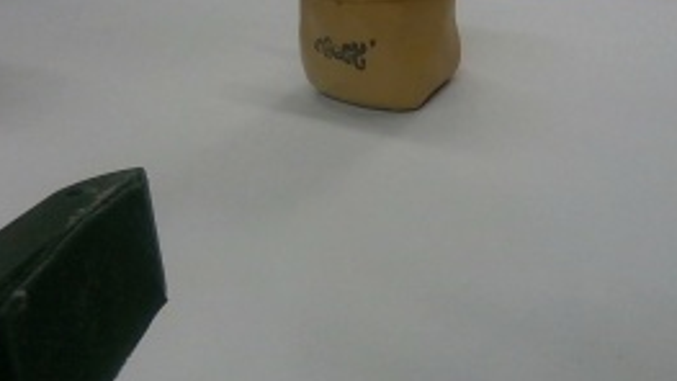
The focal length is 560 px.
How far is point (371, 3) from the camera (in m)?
0.25
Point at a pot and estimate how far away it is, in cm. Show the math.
Pixel: (377, 14)
Endpoints: (299, 15), (454, 15)
Span in pixels = 454 - 299 = 155 px
True span ≈ 7.7 cm
Distance from the camera = focal length × true span / span in pixels = 560 × 7.7 / 155 = 27.8 cm
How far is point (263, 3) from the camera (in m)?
0.45
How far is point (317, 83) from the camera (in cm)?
30.0
